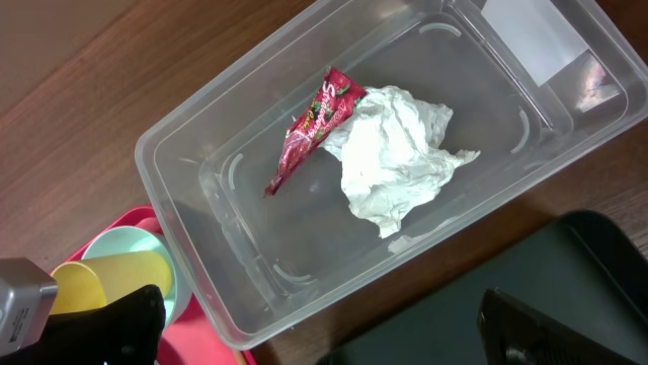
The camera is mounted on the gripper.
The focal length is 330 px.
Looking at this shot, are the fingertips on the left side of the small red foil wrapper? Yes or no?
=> Yes.
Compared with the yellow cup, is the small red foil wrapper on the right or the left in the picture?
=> Right.
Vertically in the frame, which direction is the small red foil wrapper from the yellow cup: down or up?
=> Up.
